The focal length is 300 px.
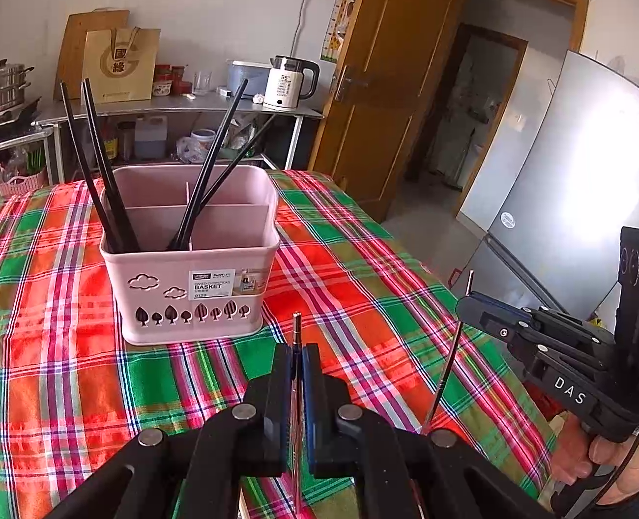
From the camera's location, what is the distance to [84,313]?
240mm

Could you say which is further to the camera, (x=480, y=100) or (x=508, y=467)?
(x=480, y=100)

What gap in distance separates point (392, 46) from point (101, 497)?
165.6 centimetres

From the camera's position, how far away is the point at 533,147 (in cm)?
75.5

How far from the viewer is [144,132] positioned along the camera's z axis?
1.144 meters

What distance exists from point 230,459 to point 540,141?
1.089 m

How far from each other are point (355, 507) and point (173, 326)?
0.230 meters

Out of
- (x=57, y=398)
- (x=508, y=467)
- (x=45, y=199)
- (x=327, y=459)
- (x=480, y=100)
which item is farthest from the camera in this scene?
(x=480, y=100)

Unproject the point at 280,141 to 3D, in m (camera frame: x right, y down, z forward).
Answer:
(-0.182, -0.582, 1.397)

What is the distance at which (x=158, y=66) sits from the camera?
1046mm

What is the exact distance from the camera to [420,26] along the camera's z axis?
3.909 feet

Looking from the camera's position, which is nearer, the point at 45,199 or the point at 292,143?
the point at 45,199

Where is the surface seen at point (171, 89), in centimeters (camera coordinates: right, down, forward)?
(-65.9, -79.1, 110.3)

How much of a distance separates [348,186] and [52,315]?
161.2cm

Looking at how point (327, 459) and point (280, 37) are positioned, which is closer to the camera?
point (327, 459)

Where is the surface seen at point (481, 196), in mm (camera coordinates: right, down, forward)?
(1557, -615, 2560)

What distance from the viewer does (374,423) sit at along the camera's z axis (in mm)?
73

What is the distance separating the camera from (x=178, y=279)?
0.725ft

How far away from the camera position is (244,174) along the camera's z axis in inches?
11.18

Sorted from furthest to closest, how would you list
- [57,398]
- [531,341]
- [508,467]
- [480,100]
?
1. [480,100]
2. [508,467]
3. [57,398]
4. [531,341]

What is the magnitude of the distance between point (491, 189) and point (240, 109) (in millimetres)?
2381

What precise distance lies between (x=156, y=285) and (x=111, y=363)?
0.300 feet

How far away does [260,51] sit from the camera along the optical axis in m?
1.292
